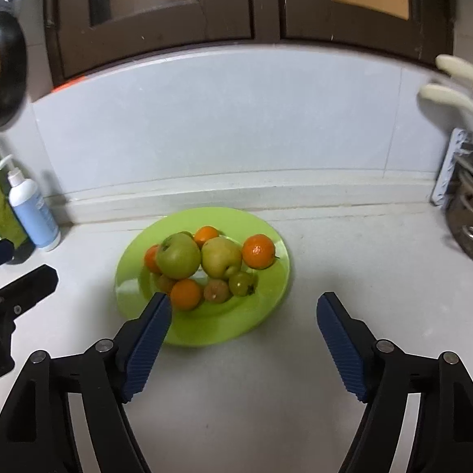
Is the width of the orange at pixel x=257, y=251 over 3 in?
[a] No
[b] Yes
a
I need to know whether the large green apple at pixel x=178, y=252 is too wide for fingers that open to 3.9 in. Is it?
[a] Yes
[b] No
b
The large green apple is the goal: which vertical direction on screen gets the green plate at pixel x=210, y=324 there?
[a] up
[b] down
a
